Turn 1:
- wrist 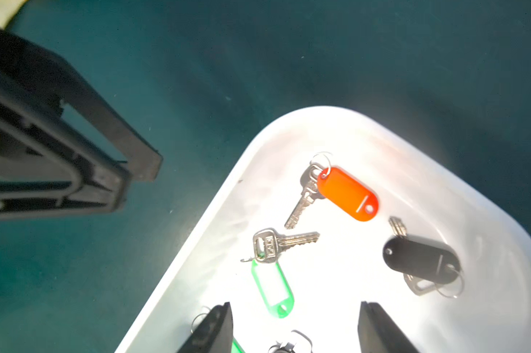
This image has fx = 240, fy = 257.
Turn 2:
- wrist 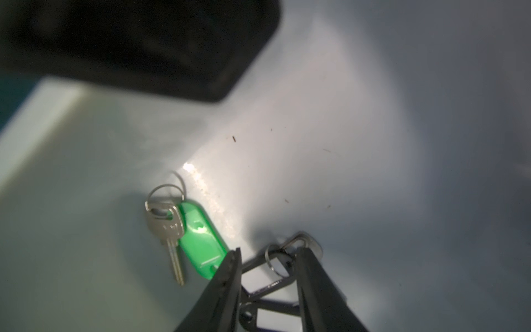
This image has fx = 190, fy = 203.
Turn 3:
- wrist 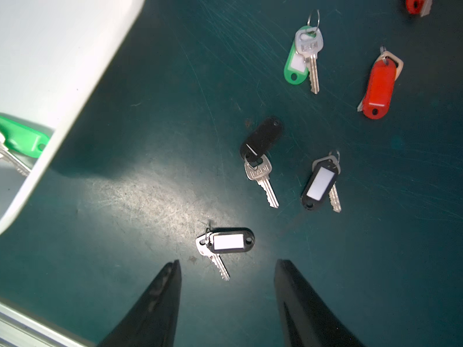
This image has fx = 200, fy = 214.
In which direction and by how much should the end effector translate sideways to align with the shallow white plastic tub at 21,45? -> 18.3 cm left.
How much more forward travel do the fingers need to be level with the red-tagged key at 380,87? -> 12.8 cm.
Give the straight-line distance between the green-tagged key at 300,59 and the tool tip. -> 18.3 cm.
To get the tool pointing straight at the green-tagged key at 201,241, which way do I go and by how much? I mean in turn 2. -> 4.0 cm left, 0.5 cm up.
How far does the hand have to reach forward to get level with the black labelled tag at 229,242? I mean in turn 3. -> 8.7 cm.
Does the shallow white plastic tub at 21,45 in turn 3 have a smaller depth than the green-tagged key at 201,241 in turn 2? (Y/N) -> N.
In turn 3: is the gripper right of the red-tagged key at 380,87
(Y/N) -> N.
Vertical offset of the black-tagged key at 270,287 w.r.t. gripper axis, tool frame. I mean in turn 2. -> 2.3 cm down.
